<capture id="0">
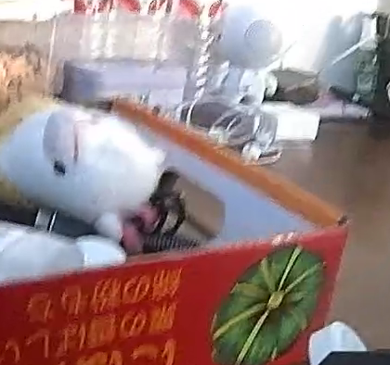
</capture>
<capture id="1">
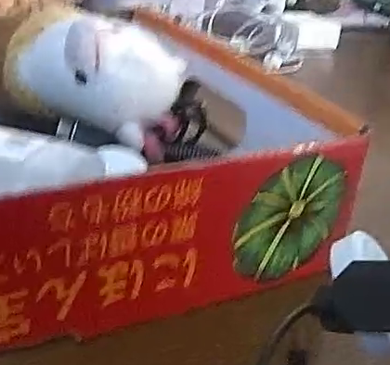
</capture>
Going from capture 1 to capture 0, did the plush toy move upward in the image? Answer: No
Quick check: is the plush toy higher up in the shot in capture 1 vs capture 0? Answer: Yes
